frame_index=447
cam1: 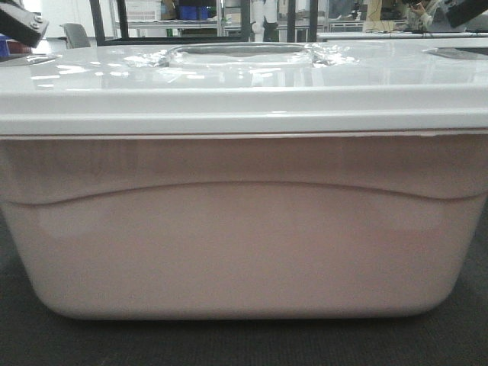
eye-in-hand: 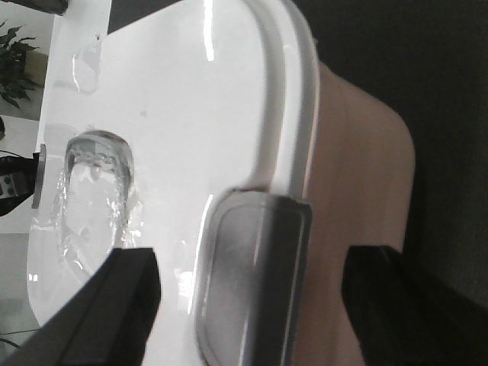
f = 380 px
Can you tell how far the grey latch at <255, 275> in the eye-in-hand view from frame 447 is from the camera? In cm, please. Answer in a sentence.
Along the camera's viewing axis, the grey latch at <255, 275> in the eye-in-hand view from frame 447 is 11.7 cm out.
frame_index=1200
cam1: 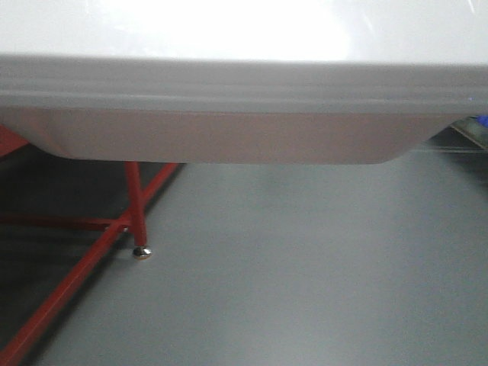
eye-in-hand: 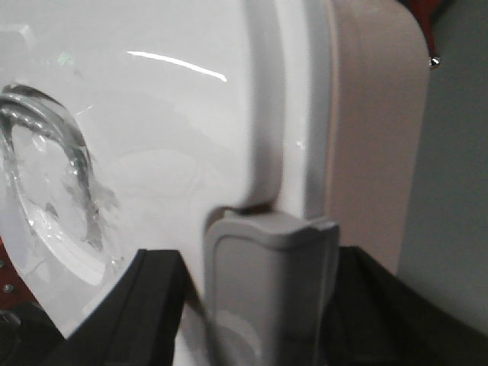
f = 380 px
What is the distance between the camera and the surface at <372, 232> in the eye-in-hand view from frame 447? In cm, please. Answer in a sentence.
The scene depth at the surface at <372, 232> in the eye-in-hand view from frame 447 is 18.8 cm.
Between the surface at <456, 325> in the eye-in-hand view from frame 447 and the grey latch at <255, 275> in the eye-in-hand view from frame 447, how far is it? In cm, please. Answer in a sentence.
The distance from the grey latch at <255, 275> in the eye-in-hand view from frame 447 to the surface at <456, 325> in the eye-in-hand view from frame 447 is 5.9 cm.
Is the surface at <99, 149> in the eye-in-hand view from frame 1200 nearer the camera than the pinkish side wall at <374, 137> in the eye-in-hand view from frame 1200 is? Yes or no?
no
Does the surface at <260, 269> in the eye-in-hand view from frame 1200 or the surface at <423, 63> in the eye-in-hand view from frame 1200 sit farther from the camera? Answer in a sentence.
Of the surface at <260, 269> in the eye-in-hand view from frame 1200 and the surface at <423, 63> in the eye-in-hand view from frame 1200, the one farther from the camera is the surface at <423, 63> in the eye-in-hand view from frame 1200.
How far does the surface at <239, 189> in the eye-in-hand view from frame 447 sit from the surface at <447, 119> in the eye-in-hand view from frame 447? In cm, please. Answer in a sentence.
The surface at <239, 189> in the eye-in-hand view from frame 447 lies at a distance from the surface at <447, 119> in the eye-in-hand view from frame 447 of about 16.2 cm.
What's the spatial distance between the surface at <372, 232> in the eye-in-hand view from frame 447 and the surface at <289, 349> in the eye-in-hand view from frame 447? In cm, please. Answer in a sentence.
Taking depth into account, the surface at <372, 232> in the eye-in-hand view from frame 447 and the surface at <289, 349> in the eye-in-hand view from frame 447 are 8.7 cm apart.
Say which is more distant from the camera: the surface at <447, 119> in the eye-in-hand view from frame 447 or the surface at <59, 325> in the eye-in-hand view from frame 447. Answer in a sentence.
Of the pair the surface at <447, 119> in the eye-in-hand view from frame 447 and the surface at <59, 325> in the eye-in-hand view from frame 447, the one farther out is the surface at <447, 119> in the eye-in-hand view from frame 447.
